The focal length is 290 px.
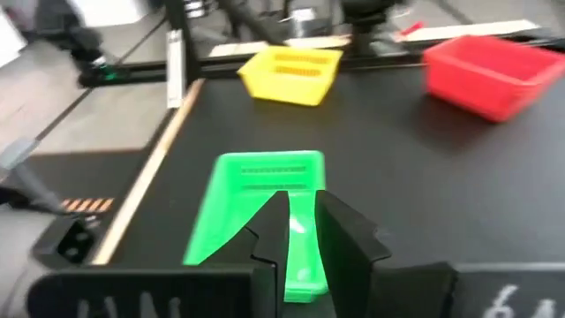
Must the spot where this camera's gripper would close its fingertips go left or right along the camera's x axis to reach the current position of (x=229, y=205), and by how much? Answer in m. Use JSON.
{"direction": "left", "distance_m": 0.068}

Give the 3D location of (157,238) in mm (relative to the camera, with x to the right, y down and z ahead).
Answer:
(-142, 91, 329)

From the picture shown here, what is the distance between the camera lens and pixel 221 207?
0.973 ft

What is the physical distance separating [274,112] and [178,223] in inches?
9.65

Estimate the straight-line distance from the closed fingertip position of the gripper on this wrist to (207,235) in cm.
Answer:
17.7

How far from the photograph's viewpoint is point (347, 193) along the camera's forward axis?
0.348m

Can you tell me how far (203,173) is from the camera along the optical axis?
1.317 ft

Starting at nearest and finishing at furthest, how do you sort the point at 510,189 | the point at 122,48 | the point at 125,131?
the point at 510,189
the point at 125,131
the point at 122,48

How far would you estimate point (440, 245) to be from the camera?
286 mm

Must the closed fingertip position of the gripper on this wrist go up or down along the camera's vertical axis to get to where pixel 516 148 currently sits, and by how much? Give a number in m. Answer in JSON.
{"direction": "up", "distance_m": 0.031}

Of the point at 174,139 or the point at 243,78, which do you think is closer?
the point at 174,139

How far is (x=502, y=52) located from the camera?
457 millimetres

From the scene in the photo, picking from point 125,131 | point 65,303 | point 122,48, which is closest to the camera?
point 65,303

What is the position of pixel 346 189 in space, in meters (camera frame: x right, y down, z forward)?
(0.079, 0.038, 0.352)

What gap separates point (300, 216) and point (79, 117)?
2448mm

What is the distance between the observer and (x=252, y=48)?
705 millimetres

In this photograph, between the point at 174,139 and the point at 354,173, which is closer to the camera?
the point at 354,173

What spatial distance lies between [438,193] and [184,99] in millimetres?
466

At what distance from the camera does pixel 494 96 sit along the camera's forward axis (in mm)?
396

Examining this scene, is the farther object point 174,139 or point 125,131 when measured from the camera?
point 125,131

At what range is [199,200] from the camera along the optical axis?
364mm

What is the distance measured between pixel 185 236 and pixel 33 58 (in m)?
4.201

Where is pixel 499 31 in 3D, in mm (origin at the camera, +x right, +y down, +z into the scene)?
(473, -276, 620)

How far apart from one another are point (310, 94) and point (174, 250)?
1.028ft

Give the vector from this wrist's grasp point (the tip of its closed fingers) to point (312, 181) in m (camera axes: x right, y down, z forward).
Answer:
(0.026, 0.008, 0.224)

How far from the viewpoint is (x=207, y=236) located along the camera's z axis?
10.23 inches

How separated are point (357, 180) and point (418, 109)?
191 mm
